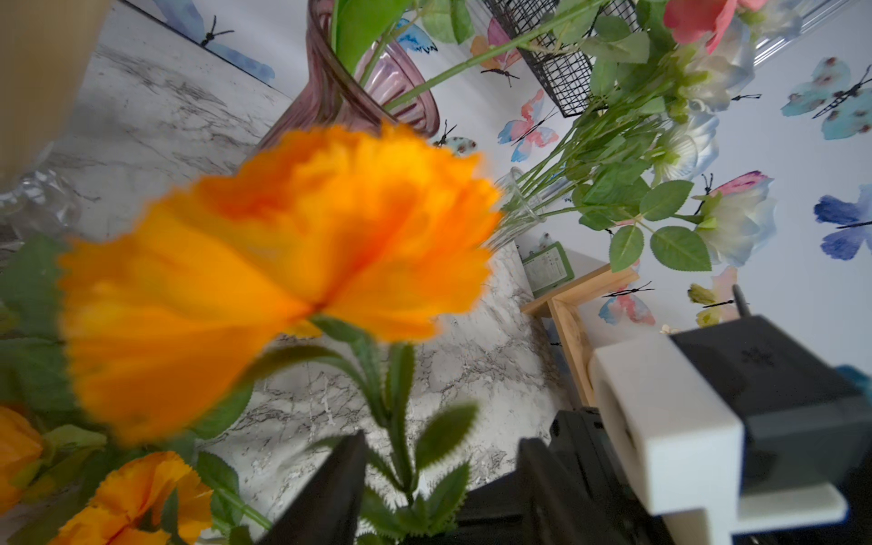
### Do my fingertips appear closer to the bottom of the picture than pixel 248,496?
no

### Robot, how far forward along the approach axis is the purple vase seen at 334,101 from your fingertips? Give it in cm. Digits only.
13.7

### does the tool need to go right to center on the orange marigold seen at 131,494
no

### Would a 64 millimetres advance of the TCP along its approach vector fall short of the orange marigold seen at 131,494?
no

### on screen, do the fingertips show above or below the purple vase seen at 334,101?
below

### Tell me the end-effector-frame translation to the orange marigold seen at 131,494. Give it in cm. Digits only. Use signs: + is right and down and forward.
-15.2, 6.9, 2.7

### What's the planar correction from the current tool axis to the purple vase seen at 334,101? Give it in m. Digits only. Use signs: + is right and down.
-0.061, -0.094

